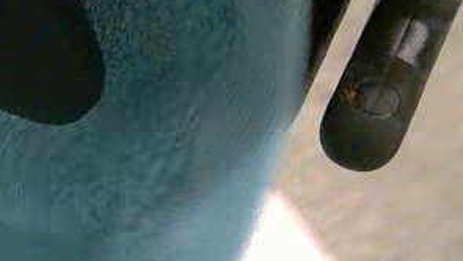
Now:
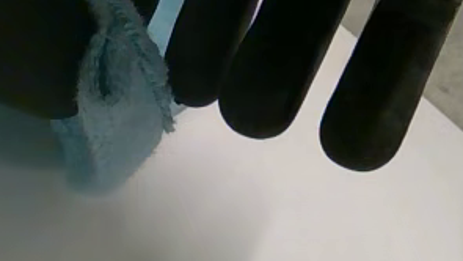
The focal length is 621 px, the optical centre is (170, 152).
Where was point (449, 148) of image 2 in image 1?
out of view
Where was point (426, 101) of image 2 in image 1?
[288, 213]
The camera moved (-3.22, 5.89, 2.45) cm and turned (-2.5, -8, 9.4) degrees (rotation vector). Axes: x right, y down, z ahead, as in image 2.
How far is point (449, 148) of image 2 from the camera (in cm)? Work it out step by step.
Same point in image 1: out of view, so can't triangulate
Estimated depth ≈ 53.8 cm
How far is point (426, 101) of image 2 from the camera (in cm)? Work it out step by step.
Same point in image 1: (288, 213)
Lens distortion: small
Corrected for the turn = (288, 213) rotated by (2.5, 8, -9.4) degrees = (387, 160)
Parallax in y = 160 - 101 = 59 px
Pixels from centre = 160 - 152 = 8 px
Depth = (focal length * move down - pixels from centre * move ahead) / parallax = (621 * 5.89 - 8 * 2.45) / 59 = (3657.69 - 19.6) / 59 = 3638.09 / 59 = 61.7 cm
